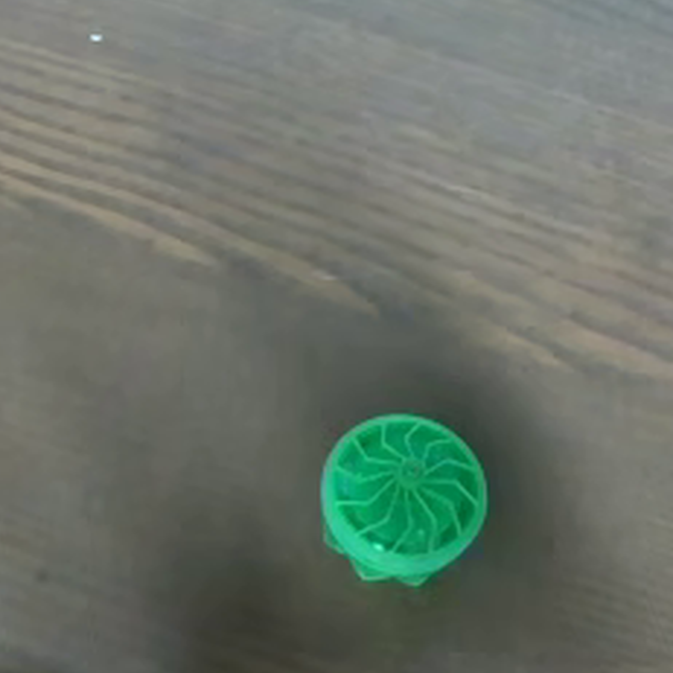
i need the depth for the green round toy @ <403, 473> 11.6 in.
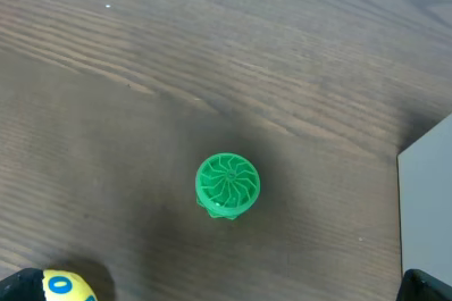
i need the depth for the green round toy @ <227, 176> 11.6 in.
